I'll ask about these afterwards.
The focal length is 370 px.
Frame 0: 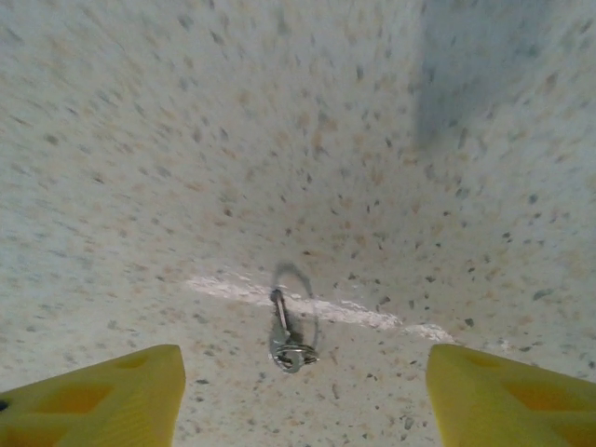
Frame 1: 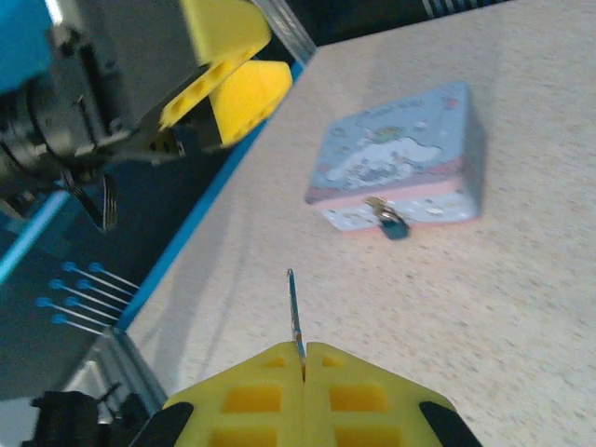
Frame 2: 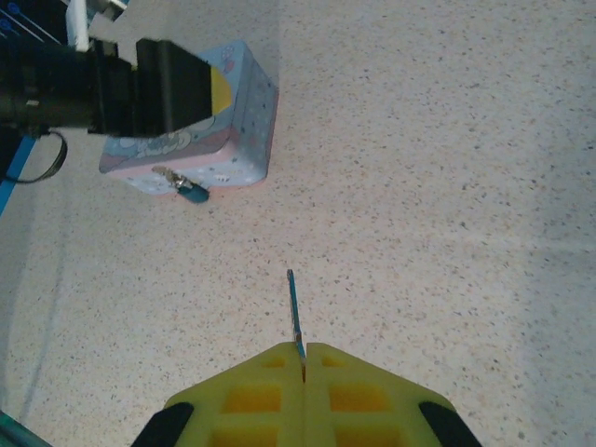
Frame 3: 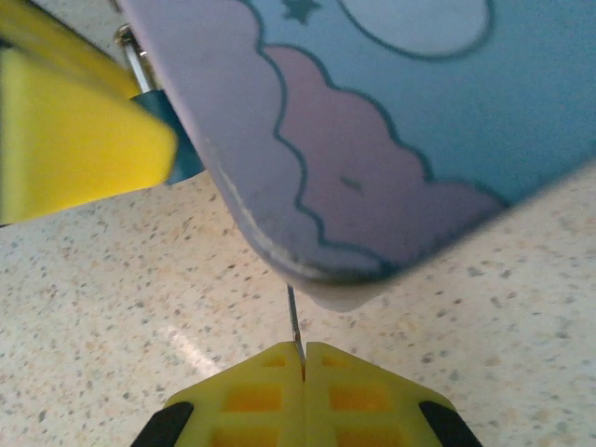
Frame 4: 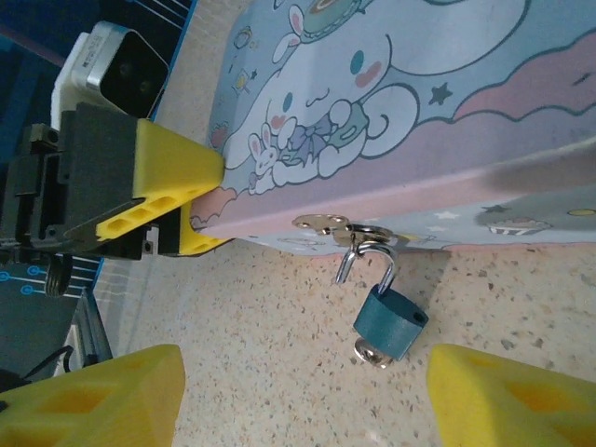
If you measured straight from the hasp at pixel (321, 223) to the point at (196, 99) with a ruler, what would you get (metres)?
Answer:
Roughly 0.411 meters.
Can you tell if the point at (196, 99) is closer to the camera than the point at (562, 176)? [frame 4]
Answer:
No.
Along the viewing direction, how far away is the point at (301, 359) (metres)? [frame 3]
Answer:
Roughly 0.080 meters.
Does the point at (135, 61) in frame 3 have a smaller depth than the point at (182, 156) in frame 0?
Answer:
Yes.
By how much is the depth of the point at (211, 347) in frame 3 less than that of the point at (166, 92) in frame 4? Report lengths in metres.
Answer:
0.462 meters.
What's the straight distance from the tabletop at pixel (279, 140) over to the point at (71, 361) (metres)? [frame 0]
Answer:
Roughly 0.142 meters.
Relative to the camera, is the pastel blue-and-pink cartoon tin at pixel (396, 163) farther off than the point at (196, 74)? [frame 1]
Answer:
Yes.
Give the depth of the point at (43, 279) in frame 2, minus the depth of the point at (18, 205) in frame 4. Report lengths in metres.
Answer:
0.335 meters.
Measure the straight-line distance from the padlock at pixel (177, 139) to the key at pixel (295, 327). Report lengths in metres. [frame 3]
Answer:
Roughly 0.083 meters.
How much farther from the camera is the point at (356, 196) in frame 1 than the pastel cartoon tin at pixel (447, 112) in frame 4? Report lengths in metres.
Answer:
0.293 meters.
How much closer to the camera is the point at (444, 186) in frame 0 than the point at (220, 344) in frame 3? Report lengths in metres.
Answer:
0.047 meters.
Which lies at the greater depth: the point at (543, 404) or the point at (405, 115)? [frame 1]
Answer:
The point at (405, 115).
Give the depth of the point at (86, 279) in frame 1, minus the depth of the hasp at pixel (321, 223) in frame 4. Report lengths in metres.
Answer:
0.558 meters.
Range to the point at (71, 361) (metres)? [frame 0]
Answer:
Roughly 0.165 meters.
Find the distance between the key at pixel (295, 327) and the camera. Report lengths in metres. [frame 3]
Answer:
Roughly 0.142 meters.
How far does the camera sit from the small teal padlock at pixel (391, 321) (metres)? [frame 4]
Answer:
Roughly 0.141 meters.
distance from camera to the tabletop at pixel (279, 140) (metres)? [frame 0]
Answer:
Roughly 0.114 meters.
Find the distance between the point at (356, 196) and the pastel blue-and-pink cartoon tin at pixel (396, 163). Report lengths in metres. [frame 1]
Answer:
Roughly 0.051 meters.
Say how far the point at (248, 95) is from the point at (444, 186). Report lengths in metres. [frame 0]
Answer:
Roughly 0.065 meters.
